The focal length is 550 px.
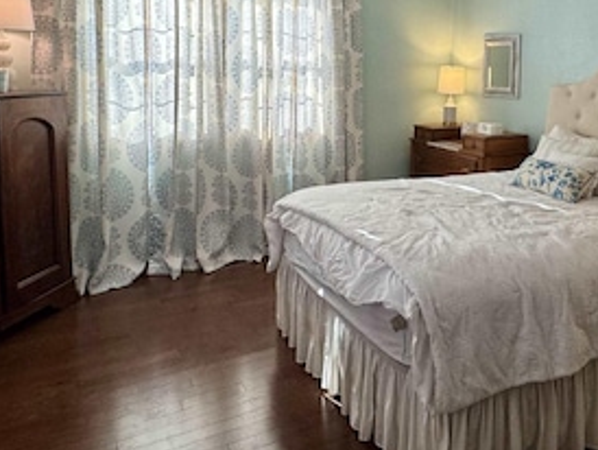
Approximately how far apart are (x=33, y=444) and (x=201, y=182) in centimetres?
198

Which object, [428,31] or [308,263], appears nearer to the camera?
[308,263]

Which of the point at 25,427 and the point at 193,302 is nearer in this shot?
the point at 25,427

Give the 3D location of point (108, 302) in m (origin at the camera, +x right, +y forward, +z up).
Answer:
(-1.11, 3.69, -0.41)

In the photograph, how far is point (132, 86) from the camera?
146 inches

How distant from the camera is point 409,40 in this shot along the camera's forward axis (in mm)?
4477

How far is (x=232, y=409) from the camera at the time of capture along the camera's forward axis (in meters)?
2.55

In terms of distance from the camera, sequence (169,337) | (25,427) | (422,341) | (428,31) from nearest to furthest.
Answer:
(422,341) < (25,427) < (169,337) < (428,31)

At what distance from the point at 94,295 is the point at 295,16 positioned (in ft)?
7.55

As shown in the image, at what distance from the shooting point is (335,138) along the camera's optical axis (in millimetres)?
4342

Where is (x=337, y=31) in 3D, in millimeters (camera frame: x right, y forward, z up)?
(307, 4092, 1517)

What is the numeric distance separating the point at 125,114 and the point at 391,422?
2638 mm

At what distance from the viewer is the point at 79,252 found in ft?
12.5

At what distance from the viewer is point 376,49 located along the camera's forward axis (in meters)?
4.38

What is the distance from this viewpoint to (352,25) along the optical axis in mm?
4138

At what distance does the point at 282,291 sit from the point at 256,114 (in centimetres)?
154

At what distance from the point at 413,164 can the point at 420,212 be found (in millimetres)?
2392

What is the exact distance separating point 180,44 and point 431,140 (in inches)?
82.7

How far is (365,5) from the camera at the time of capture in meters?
4.22

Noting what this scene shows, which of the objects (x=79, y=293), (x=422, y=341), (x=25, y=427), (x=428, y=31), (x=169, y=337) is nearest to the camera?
(x=422, y=341)

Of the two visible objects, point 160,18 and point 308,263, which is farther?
point 160,18

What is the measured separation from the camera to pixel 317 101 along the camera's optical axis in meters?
4.23

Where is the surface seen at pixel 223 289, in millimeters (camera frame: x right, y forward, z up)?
(-446, 3810, -367)
